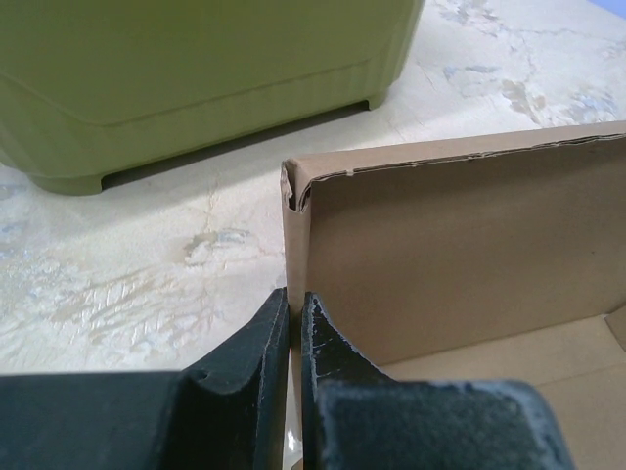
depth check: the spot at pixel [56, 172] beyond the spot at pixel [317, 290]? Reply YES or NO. YES.
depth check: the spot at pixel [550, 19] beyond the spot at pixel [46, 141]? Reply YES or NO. YES.
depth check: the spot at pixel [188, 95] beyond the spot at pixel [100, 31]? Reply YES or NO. YES.
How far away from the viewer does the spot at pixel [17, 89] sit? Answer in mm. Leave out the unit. 195
